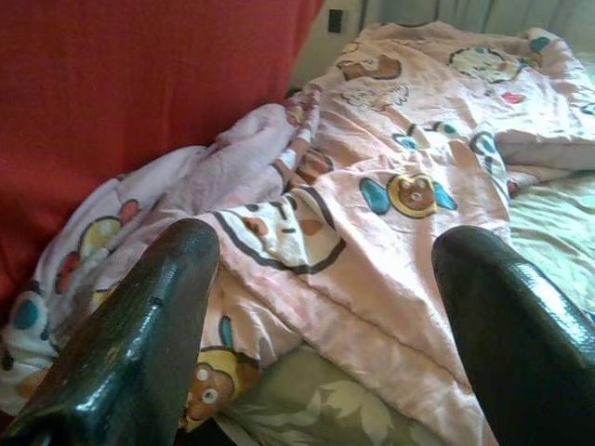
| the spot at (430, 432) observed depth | 33.7cm |
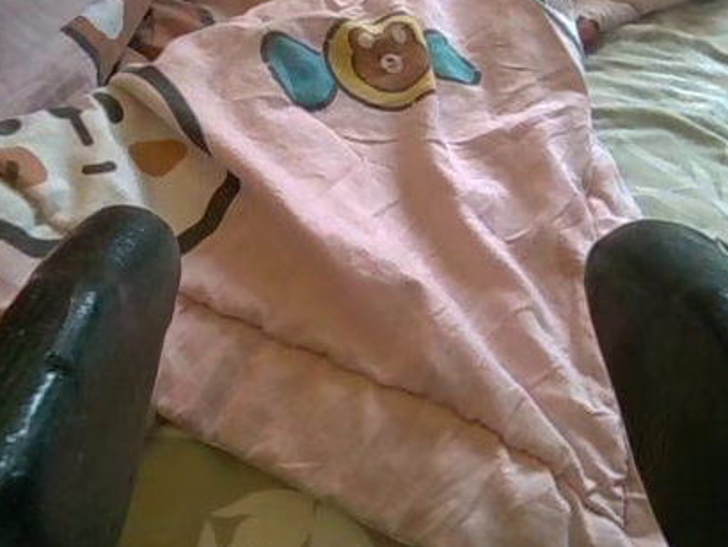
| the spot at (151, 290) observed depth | 9.1cm |
